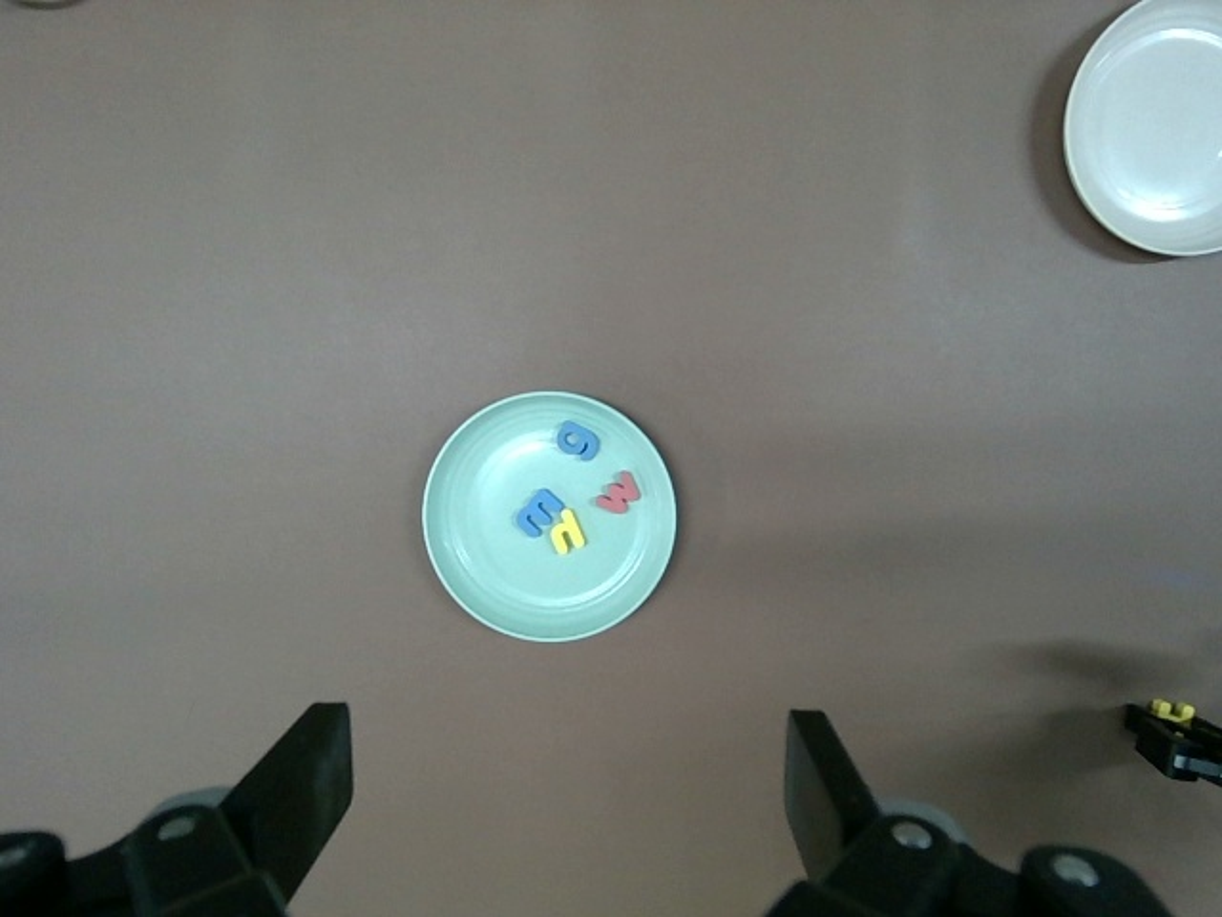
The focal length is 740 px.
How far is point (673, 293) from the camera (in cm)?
59.2
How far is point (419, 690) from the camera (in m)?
0.621
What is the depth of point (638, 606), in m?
0.588
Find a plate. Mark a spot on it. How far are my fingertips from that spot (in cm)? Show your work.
Where the fingertips would meet: pixel (570, 746), depth ≈ 16.4 cm
Plate: pixel (548, 495), depth ≈ 59.9 cm
Ahead = object depth − fingertip depth = 59.9 − 16.4 = 43.5 cm
Right of the fingertips ≈ -4.4 cm
Down from the fingertips ≈ -3.9 cm
Total distance = √(ahead² + right² + down²) = √(43.5² + (-4.4)² + (-3.9)²) = 43.9 cm
